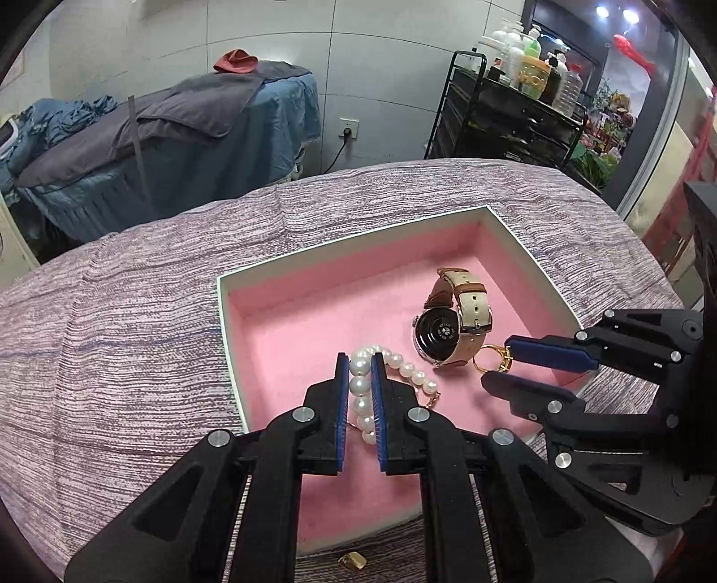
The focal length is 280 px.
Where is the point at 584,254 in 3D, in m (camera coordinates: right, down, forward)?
(0.253, -0.039, 0.229)

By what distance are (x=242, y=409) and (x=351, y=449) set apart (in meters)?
0.069

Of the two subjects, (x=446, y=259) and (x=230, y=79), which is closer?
(x=446, y=259)

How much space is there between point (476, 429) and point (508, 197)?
0.866 ft

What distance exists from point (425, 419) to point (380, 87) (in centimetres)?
121.4

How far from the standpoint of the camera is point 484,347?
16.9cm

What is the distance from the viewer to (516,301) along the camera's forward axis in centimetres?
18.7

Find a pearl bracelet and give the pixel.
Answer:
(406, 370)

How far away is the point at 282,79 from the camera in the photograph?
0.592 metres

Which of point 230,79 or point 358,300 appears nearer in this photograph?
point 358,300

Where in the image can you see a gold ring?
[491,359]

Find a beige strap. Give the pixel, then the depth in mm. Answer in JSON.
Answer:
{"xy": [472, 308], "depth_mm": 129}

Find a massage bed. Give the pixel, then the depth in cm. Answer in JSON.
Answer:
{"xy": [179, 135], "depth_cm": 44.8}

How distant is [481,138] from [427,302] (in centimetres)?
65.1

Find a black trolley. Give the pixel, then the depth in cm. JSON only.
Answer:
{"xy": [516, 117], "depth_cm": 52.6}

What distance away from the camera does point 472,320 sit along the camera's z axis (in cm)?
12.7

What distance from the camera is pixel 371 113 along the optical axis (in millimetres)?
1013

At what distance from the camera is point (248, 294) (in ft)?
0.526

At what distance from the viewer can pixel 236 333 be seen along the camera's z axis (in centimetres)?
14.5

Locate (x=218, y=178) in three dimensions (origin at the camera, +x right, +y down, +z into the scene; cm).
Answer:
(-35.1, -27.9, 59.1)

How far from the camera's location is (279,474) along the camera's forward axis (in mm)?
54

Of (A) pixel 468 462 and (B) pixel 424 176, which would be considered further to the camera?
(B) pixel 424 176
